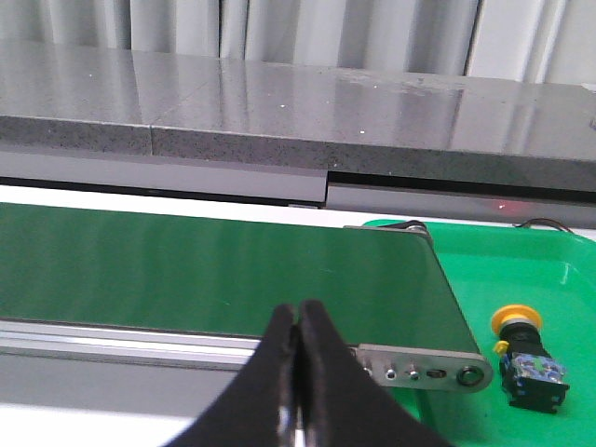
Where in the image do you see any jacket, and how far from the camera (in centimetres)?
No jacket in view, so I can't say.
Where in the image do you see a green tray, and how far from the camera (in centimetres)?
[559, 280], 47.8 centimeters
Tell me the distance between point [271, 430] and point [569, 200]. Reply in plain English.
A straight line from point [271, 430] to point [569, 200] would be 62.0 centimeters long.
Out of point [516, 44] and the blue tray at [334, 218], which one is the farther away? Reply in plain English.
The camera can't see the blue tray from here.
